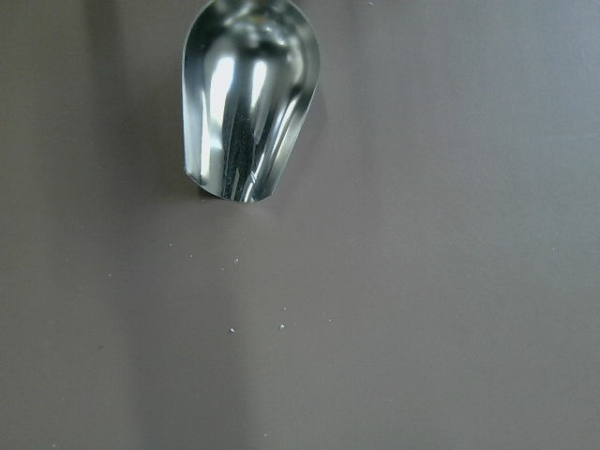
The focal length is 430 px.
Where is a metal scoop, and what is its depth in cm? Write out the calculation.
Position in the image: (250, 52)
Endpoints: (183, 101), (309, 101)
Span in pixels = 309 - 183 = 126 px
True span ≈ 9.1 cm
Depth = focal length * true span / span in pixels = 430 * 9.1 / 126 = 31.1 cm
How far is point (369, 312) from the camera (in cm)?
34.2
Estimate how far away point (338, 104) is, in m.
0.341
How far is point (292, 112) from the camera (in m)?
0.318
